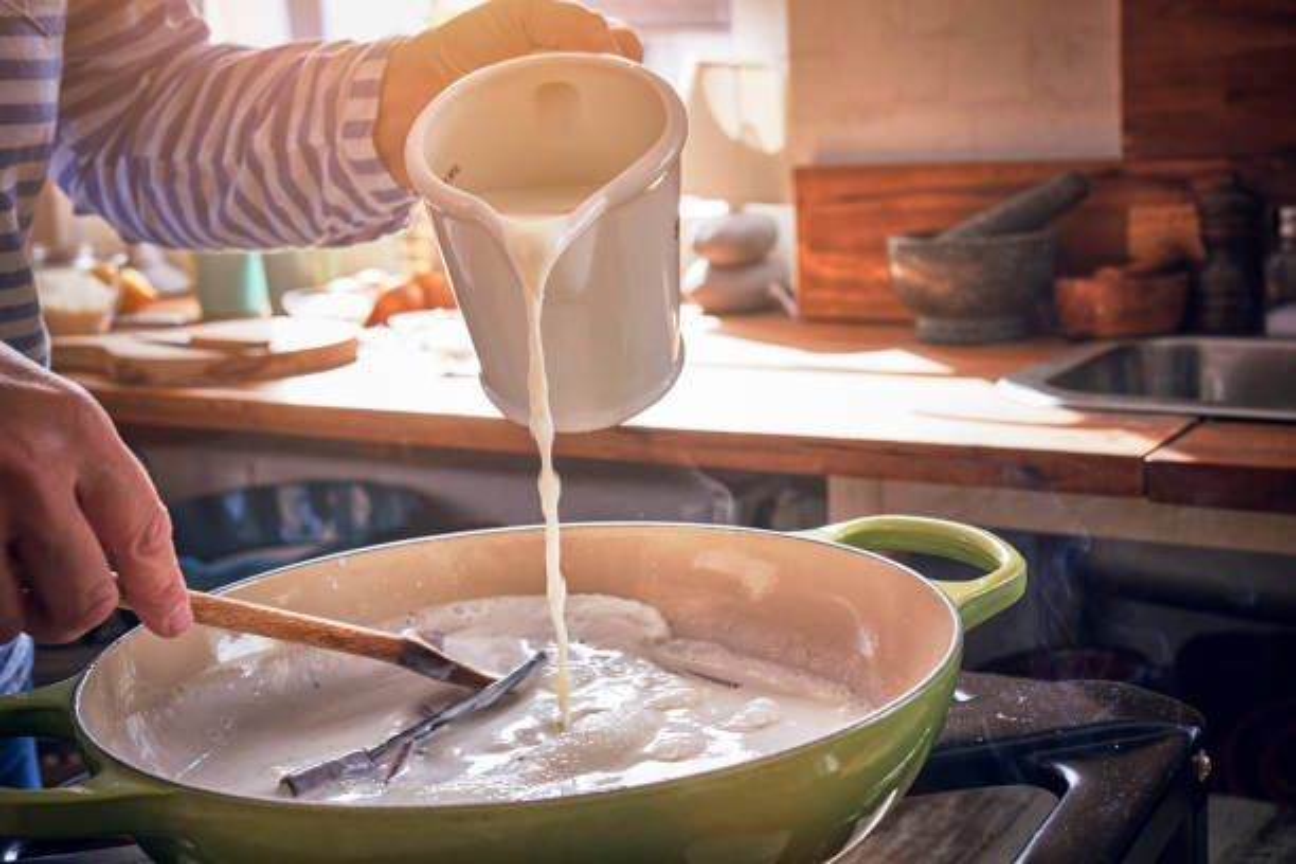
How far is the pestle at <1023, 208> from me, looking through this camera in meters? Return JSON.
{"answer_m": 1.58}

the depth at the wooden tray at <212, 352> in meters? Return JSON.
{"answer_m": 1.67}

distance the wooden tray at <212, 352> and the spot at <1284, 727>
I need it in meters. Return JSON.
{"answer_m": 0.84}

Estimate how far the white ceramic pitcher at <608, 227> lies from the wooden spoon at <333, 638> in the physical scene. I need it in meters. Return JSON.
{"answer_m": 0.22}

